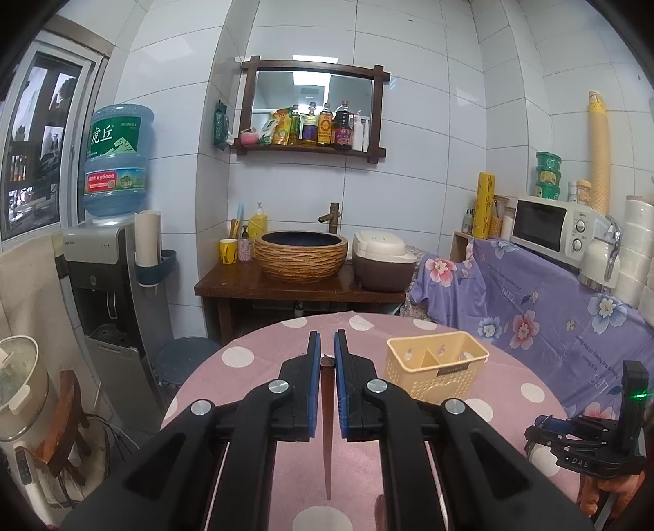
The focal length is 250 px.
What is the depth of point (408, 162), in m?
1.201
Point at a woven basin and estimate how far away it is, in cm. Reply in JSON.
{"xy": [289, 255], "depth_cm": 86.0}
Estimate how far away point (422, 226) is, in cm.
132.2
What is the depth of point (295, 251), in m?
0.852
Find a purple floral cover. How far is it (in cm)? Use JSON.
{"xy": [514, 299], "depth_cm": 82.4}
